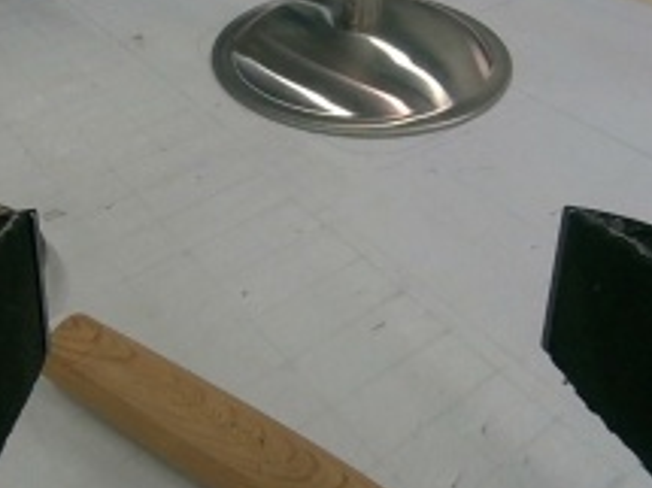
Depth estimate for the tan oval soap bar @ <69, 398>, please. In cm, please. There isn't a tan oval soap bar in this view.
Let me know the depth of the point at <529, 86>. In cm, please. 32.3 centimeters
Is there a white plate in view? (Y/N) N
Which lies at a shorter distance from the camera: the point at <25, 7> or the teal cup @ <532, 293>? No teal cup in view, so I can't say.
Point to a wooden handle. <238, 441>
